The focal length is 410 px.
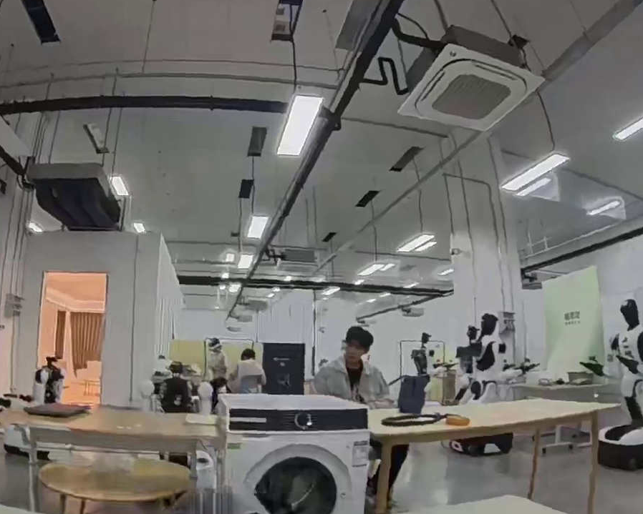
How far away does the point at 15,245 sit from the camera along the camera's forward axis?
5.140 meters

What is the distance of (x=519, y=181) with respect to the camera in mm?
5412

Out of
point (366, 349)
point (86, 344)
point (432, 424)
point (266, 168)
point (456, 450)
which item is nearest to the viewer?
point (432, 424)

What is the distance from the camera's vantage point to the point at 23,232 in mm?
5384

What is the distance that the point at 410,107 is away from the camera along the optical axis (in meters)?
3.728

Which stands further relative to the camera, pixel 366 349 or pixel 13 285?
pixel 13 285

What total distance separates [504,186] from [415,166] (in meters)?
3.479

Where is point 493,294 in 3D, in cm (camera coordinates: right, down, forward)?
(305.9, 57.5, 690.9)

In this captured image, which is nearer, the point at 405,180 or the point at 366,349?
the point at 366,349

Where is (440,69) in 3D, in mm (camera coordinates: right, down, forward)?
(1048, -1545, 3173)

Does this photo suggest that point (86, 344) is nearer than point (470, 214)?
Yes

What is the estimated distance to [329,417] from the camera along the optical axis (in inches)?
60.49

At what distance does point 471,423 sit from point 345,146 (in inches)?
282.81

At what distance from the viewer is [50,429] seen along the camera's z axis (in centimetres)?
122.2

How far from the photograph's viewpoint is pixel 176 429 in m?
1.460

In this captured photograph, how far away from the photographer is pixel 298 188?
21.005 feet

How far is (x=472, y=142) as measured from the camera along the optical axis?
6.110 m

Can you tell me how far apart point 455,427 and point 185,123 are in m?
6.951

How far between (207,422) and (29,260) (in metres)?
5.704

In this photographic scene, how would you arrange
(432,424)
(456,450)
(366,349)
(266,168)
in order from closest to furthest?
(432,424) → (366,349) → (456,450) → (266,168)

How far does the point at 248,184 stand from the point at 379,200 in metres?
3.267

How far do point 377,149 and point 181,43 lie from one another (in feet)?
14.940

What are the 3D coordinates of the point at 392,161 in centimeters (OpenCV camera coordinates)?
(160.2, -208.0, 884.1)
